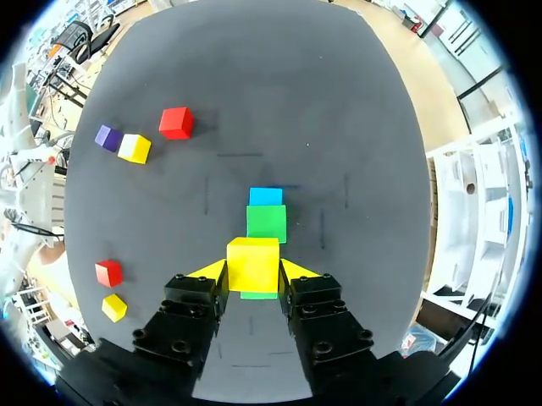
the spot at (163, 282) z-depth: 19 cm
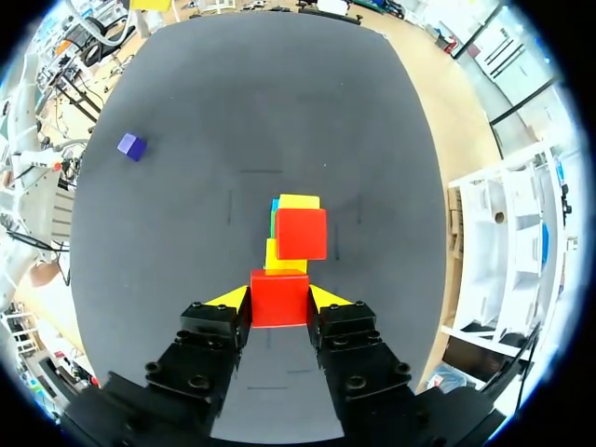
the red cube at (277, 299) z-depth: 11 cm
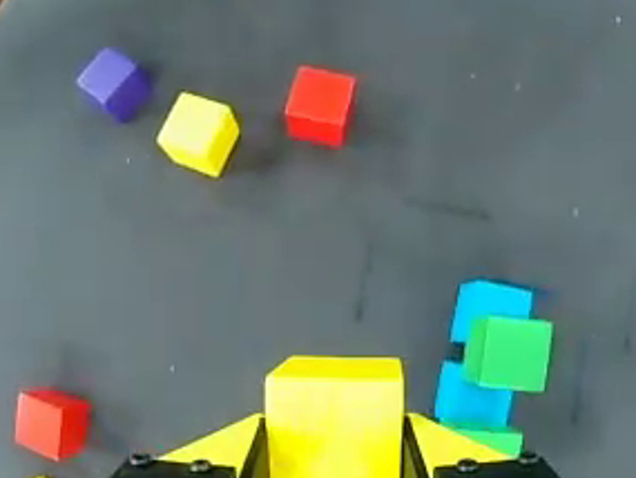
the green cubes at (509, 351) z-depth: 18 cm
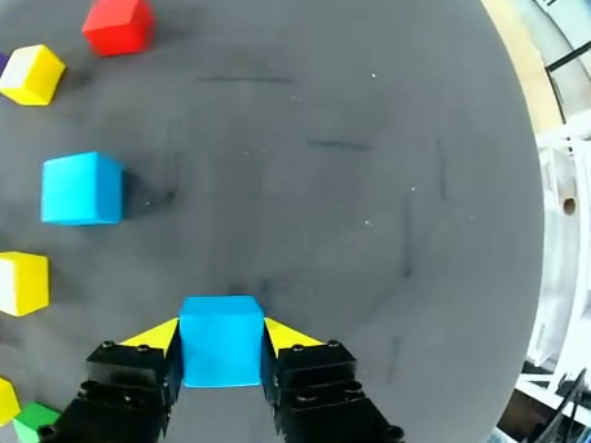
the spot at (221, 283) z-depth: 13 cm
